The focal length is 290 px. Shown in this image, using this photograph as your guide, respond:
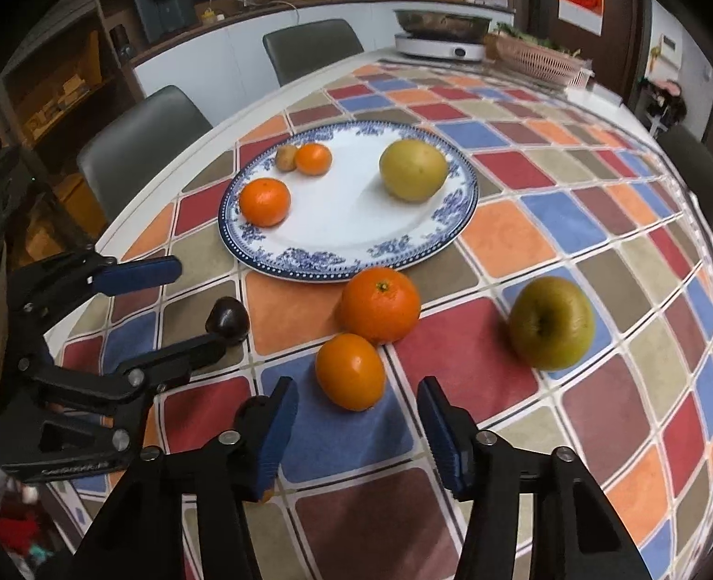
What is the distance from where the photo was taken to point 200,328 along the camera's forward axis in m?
0.173

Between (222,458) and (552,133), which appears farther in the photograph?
(552,133)

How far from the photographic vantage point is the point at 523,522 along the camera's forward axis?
0.088 meters

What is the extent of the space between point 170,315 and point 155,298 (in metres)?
0.030

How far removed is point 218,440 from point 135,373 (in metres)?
0.050

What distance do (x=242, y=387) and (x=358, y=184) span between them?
17.8 centimetres

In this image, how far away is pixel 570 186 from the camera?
217 mm

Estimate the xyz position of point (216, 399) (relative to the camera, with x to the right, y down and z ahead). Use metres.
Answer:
(-0.083, 0.064, 0.145)

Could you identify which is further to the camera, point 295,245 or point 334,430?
point 295,245

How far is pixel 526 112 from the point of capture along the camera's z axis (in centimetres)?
32.2

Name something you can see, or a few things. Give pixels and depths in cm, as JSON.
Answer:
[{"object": "green apple", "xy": [551, 322], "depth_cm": 11.0}, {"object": "small orange", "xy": [350, 372], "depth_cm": 12.0}]

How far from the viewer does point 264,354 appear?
15.8 centimetres

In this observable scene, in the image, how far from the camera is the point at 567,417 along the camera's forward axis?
0.114 m

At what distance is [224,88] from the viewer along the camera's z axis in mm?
765

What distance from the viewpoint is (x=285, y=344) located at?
16.0 cm

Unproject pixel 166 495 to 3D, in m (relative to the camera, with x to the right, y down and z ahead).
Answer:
(-0.052, 0.054, 0.049)

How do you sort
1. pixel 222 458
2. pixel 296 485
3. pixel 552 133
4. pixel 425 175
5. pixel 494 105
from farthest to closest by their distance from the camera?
pixel 494 105 → pixel 552 133 → pixel 425 175 → pixel 296 485 → pixel 222 458

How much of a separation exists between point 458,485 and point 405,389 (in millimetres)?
78
